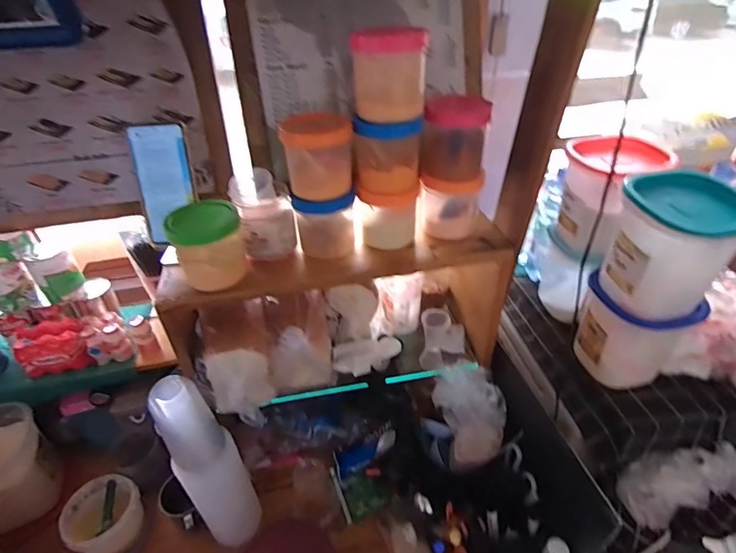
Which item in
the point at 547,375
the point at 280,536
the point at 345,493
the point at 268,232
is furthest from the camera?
the point at 345,493

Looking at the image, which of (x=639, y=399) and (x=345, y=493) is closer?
(x=639, y=399)

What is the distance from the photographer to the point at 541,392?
0.718 meters

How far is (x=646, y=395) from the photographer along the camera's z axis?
0.655 meters

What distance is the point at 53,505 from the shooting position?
0.828 meters

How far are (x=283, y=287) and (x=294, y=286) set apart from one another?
16 mm

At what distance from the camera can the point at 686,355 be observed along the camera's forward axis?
2.154ft

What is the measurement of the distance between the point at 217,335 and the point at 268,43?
0.408m

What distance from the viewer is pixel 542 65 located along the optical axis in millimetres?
494

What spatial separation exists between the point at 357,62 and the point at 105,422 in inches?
33.43

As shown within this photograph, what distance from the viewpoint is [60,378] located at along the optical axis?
83.1 centimetres

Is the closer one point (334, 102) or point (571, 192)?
point (334, 102)

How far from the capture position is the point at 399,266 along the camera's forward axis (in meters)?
0.610

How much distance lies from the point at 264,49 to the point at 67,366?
0.701 metres

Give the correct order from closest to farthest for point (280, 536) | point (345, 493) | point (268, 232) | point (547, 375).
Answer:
point (268, 232) < point (280, 536) < point (547, 375) < point (345, 493)

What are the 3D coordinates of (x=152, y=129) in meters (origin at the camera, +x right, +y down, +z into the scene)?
(-0.273, -0.187, 0.536)

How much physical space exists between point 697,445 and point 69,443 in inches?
47.96

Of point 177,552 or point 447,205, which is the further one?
point 177,552

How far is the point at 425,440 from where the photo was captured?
0.743 m

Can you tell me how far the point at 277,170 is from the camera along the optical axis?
605 mm

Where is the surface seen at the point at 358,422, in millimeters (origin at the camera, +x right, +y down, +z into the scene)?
(-18, 293, 850)

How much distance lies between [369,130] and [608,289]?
0.408 metres

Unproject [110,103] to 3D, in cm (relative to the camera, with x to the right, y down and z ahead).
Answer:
(-34.8, -23.4, 57.2)
